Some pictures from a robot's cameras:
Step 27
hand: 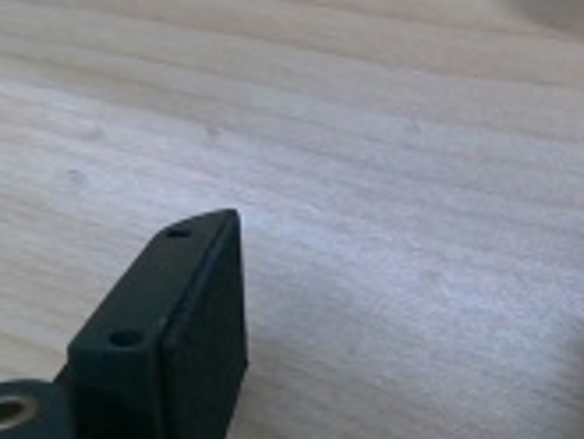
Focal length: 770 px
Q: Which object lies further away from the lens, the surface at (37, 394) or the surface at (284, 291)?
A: surface at (284, 291)
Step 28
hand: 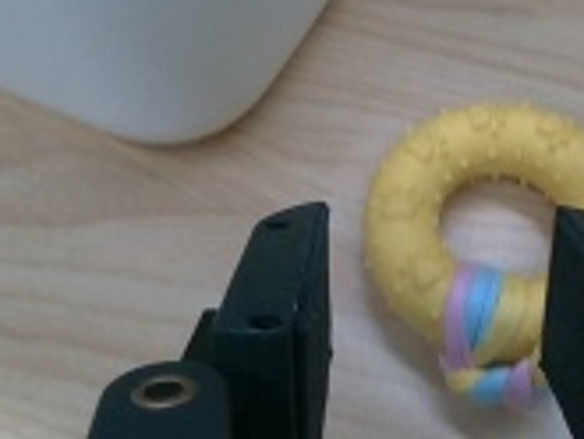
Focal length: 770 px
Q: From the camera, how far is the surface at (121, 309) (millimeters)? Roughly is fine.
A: 201
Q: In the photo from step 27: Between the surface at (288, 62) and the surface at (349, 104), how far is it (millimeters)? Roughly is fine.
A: 14
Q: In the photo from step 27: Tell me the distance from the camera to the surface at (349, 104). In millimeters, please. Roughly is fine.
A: 130
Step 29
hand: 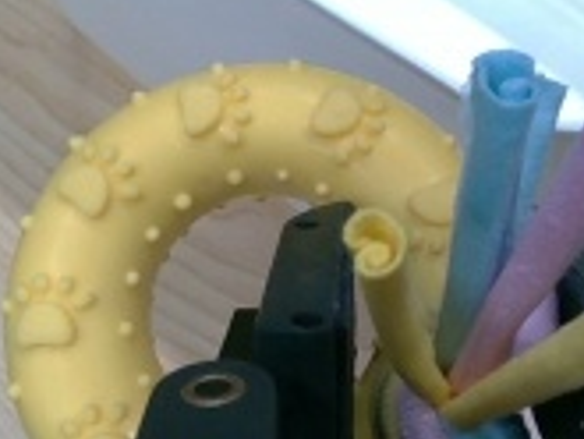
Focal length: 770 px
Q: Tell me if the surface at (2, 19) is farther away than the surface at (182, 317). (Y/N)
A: Y
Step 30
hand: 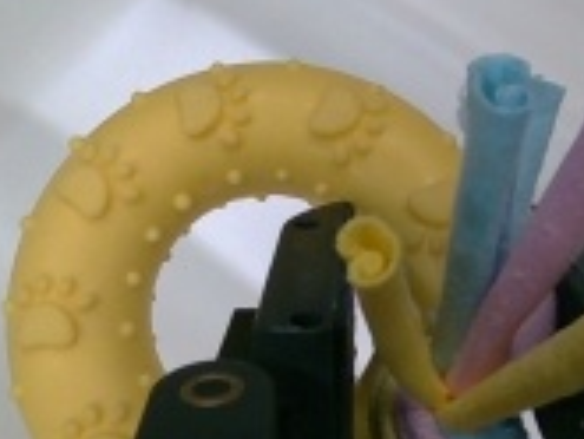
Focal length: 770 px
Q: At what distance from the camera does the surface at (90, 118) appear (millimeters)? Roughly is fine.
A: 277
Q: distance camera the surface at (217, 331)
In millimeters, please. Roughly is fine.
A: 254
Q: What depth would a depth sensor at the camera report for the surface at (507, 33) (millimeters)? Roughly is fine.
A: 251
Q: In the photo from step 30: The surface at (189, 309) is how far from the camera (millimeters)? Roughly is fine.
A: 256
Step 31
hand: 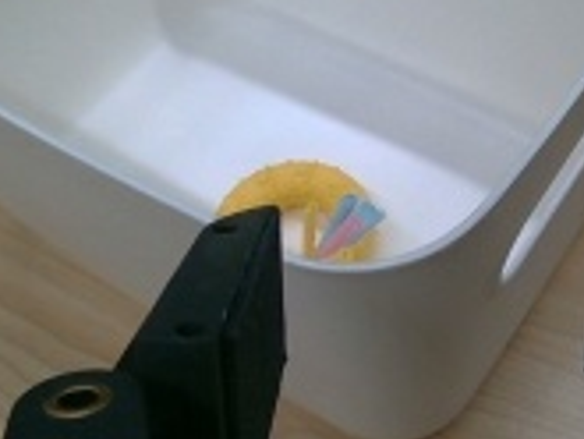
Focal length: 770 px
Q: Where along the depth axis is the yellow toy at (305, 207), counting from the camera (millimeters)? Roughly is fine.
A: 327
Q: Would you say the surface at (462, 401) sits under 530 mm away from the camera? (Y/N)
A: Y
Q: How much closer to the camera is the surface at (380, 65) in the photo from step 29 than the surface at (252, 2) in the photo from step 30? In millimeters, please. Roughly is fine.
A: 109
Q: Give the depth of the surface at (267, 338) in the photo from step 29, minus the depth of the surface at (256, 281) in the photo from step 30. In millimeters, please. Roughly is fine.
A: -178
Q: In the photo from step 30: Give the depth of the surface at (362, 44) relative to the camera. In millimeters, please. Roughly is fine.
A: 273
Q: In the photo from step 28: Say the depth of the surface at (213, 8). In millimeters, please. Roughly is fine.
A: 173
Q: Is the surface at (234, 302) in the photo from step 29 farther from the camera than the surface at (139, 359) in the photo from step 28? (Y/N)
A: Y
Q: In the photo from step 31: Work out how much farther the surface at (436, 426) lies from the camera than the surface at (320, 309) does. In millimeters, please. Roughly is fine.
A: 80
